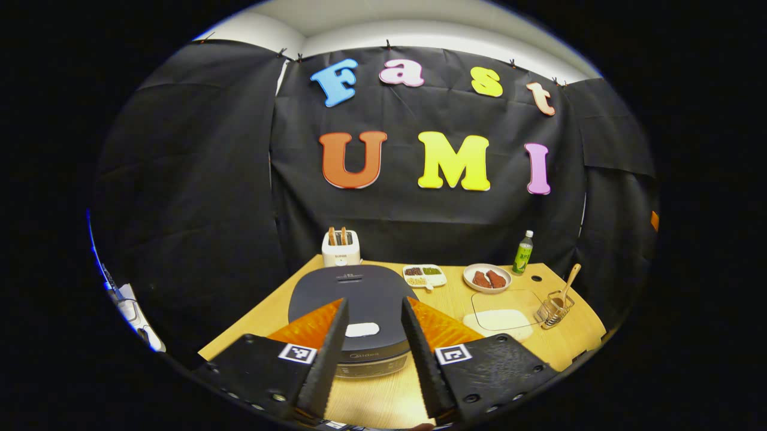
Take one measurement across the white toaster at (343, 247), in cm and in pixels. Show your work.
Real size ≈ 12.6 cm
Opposite edges: (321, 249), (360, 246)
Size in the image = sqrt((360 - 321)^2 + (249 - 246)^2) = 39 px
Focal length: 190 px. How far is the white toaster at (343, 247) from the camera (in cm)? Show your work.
Distance from the camera = focal length * real size / size in the image = 190 * 12.6 / 39 = 61.4 cm
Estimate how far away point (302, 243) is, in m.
0.98
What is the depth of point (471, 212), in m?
0.86
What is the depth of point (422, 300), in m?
0.55
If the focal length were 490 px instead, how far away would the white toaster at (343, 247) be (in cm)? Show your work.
Distance from the camera = focal length * real size / size in the image = 490 * 12.6 / 39 = 158.3 cm
